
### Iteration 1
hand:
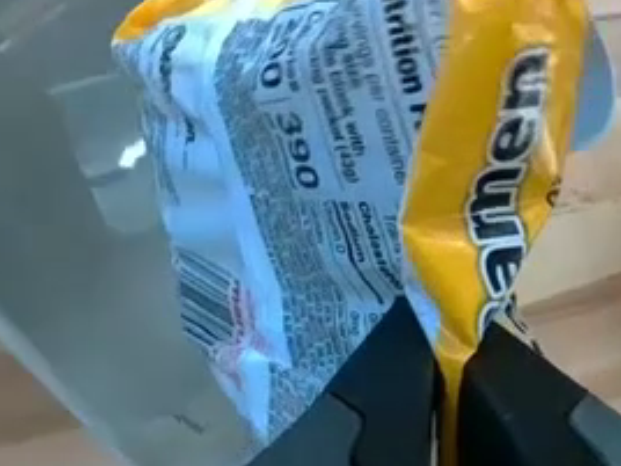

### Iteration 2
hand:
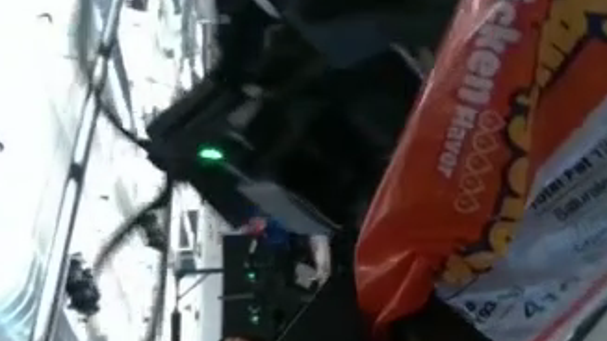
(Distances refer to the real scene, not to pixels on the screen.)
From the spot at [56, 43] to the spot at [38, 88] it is 45.4 centimeters.
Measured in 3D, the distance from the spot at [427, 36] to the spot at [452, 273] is 12.4 centimeters.
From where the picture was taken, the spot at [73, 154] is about 415.4 centimeters away.
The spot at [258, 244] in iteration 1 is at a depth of 12.0 centimeters.
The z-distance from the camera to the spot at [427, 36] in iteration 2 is 19.7 centimeters.
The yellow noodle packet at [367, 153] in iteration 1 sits 9.9 centimeters from the camera.
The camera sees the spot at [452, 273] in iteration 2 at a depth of 8.9 centimeters.
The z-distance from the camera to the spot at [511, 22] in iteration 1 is 7.9 centimeters.
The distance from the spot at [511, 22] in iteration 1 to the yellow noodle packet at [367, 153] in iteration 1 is 2.7 centimeters.
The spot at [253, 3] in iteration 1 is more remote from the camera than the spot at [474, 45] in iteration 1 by 3.5 centimeters.
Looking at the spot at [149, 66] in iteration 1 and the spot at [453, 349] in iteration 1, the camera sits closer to the spot at [453, 349] in iteration 1.
